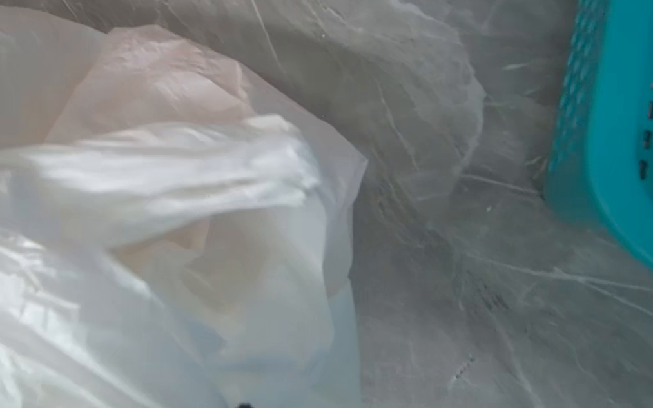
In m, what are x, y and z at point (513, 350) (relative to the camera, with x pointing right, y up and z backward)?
(0.089, -0.067, -0.244)

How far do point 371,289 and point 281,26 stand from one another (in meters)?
0.16

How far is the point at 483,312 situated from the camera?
0.25 metres

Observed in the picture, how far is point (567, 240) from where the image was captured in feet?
0.83

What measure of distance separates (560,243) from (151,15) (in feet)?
0.87

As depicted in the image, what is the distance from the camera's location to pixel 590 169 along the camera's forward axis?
0.15 m

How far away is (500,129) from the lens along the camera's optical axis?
0.26 m

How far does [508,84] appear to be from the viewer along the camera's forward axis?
267 millimetres

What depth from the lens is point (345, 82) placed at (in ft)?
0.86

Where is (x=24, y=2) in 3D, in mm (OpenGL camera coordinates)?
(-209, 132, -260)

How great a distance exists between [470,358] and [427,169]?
3.64 inches

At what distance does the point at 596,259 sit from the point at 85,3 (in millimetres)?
331

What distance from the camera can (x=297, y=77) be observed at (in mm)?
261

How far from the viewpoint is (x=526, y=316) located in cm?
24.7

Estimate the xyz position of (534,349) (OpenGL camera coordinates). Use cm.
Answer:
(9.8, -6.6, -24.5)

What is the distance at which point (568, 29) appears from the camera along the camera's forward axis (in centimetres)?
27.4

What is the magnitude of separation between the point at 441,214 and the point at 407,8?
0.12 metres

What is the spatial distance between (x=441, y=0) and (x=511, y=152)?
93 mm
